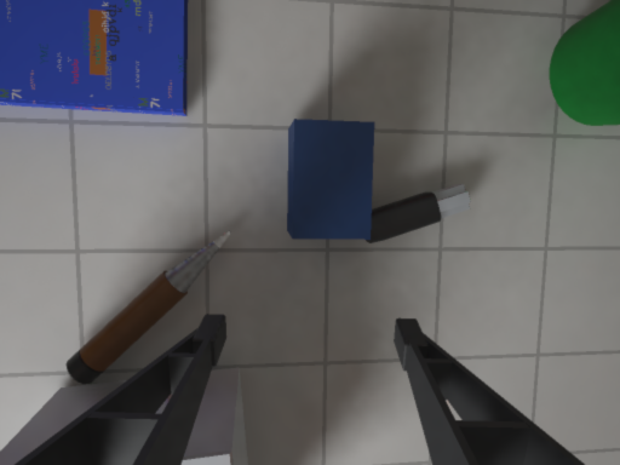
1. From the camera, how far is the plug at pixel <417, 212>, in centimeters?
19.0 cm or so.
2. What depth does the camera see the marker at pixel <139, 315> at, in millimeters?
The depth is 179 mm.
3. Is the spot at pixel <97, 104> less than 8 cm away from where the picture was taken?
Nope
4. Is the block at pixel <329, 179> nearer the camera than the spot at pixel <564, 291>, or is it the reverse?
Closer: the block at pixel <329, 179>
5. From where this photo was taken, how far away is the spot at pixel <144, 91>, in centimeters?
Approximately 17.3 cm.
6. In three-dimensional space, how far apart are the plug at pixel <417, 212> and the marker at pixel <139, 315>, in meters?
My estimate is 0.125 m.
